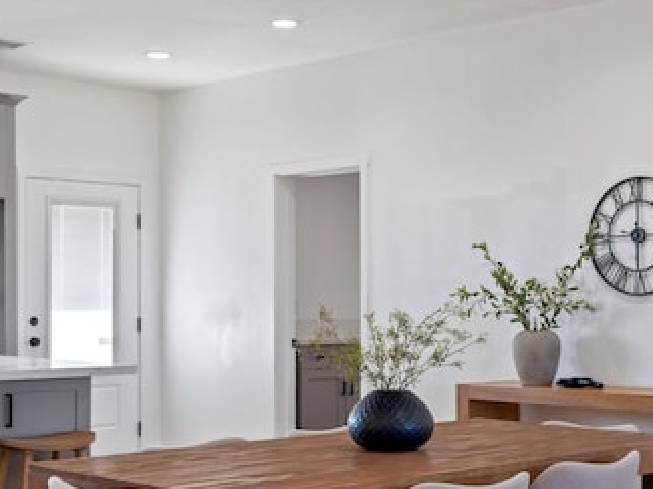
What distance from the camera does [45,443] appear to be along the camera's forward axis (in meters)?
4.86

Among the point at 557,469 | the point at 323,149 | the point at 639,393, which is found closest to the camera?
the point at 557,469

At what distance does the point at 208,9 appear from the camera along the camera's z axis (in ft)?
20.5

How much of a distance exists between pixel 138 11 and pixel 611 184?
104 inches

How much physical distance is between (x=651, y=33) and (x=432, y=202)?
1.65 meters

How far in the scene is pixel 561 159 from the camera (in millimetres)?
6181

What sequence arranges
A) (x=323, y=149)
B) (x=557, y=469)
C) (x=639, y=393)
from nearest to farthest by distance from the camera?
(x=557, y=469), (x=639, y=393), (x=323, y=149)

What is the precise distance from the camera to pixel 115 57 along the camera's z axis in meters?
7.51

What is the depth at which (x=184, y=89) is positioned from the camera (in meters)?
8.59

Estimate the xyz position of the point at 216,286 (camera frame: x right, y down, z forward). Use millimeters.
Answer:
(-771, 299, 8259)

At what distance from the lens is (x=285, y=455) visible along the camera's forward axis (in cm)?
327

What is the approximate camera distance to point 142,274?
8622 millimetres

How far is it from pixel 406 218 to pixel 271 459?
396 cm

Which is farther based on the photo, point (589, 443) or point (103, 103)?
point (103, 103)

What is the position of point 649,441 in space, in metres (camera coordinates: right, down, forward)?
(1.00, 0.61, 3.57)

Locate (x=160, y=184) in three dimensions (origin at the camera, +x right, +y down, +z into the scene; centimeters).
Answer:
(-123, -45, 877)

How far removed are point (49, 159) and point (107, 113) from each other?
1.95 ft

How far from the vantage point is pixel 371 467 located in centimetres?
305

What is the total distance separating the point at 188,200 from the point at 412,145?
2165 millimetres

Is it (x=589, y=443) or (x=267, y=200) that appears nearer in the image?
(x=589, y=443)

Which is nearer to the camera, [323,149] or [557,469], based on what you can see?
[557,469]

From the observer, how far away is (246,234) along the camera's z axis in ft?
26.4

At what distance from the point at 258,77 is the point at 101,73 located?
3.49ft
